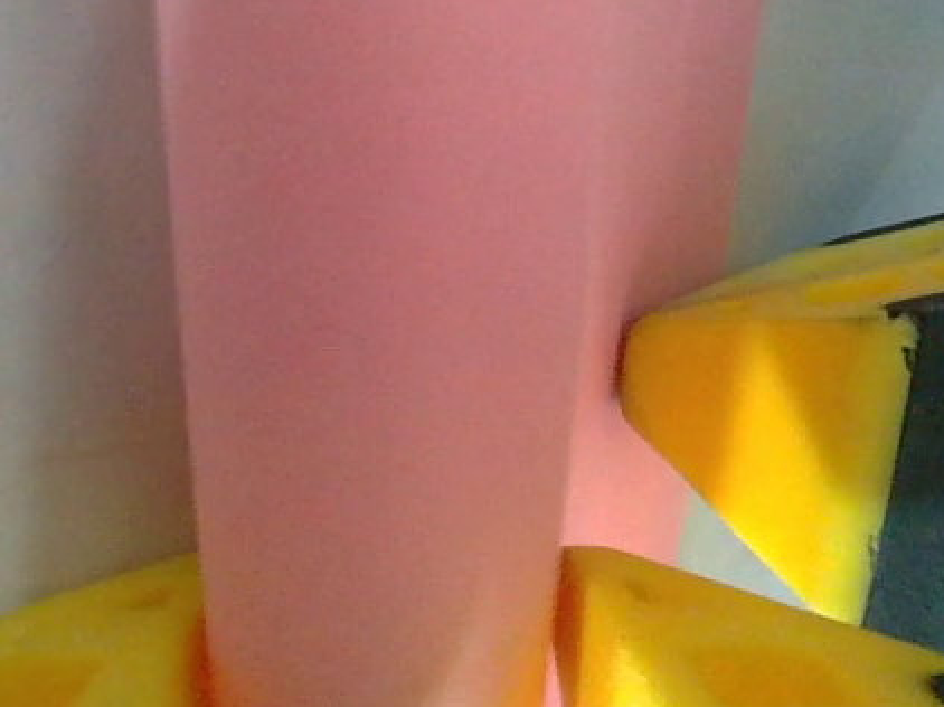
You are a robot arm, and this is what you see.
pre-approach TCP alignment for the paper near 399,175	0.0 centimetres right / 5.0 centimetres up
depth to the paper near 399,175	6.4 centimetres
